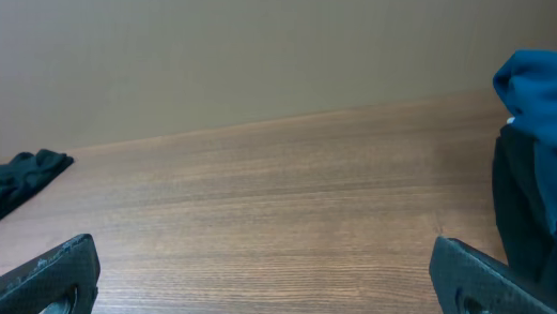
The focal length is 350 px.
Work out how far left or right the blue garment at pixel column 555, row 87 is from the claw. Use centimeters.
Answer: 23 centimetres right
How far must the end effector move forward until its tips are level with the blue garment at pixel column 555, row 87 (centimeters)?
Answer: 20 centimetres
